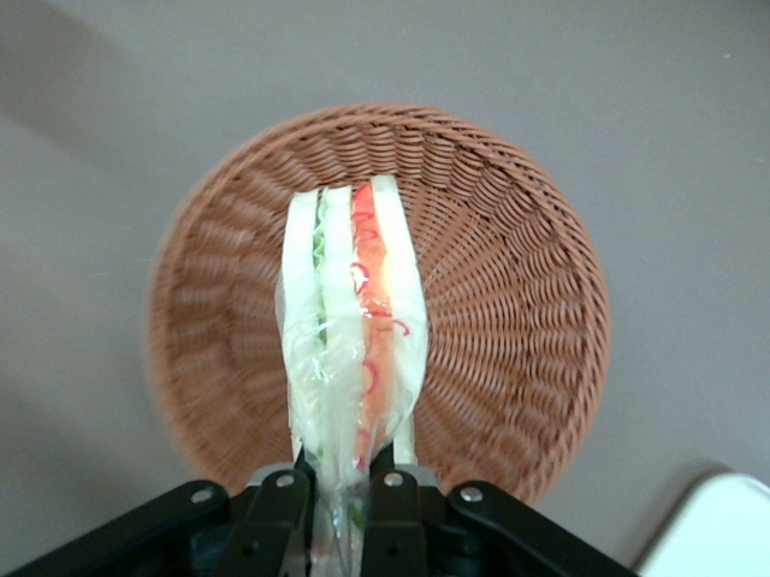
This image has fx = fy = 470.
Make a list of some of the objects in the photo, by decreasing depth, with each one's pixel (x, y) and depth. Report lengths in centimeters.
- white plastic object: [722, 528], 35.6 cm
- brown wicker basket: [514, 286], 33.2 cm

